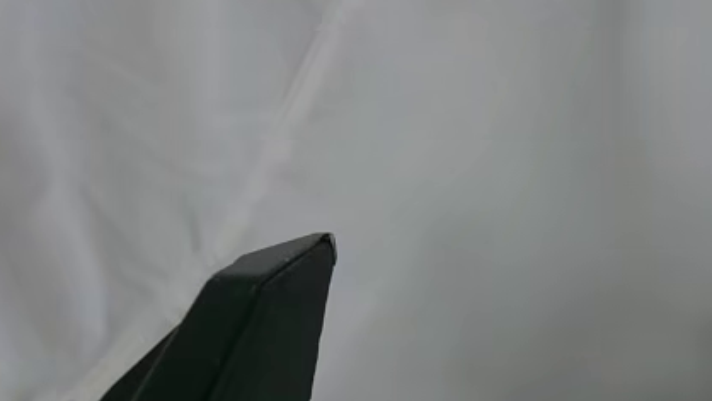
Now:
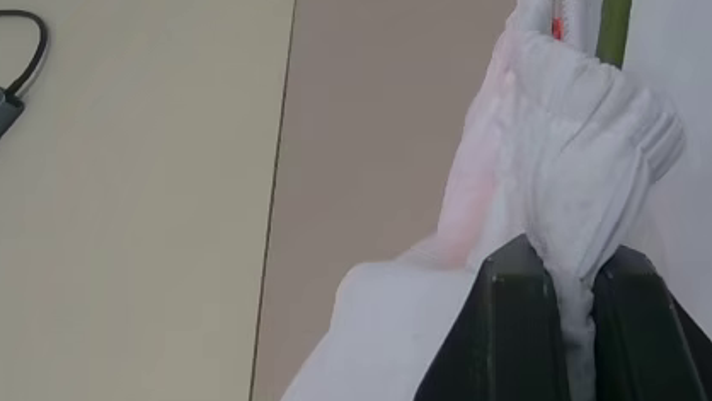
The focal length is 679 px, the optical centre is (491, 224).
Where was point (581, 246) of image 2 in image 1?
moved
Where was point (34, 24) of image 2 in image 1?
out of view
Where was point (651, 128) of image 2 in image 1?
moved
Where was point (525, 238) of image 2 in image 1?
moved
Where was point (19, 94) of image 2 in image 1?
out of view
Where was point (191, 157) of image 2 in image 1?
out of view
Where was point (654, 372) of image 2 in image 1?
on the gripper
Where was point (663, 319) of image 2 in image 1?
on the gripper
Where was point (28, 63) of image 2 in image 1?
out of view
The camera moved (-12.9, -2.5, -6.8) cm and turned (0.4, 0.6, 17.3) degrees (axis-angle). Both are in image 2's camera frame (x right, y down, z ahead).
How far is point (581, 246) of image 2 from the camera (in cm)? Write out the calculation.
In image 1: it moved, so can't triangulate
Depth by eye ≈ 8.0 cm
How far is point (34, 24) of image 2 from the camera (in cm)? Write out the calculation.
In image 1: out of view, so can't triangulate
Depth by eye ≈ 45.1 cm
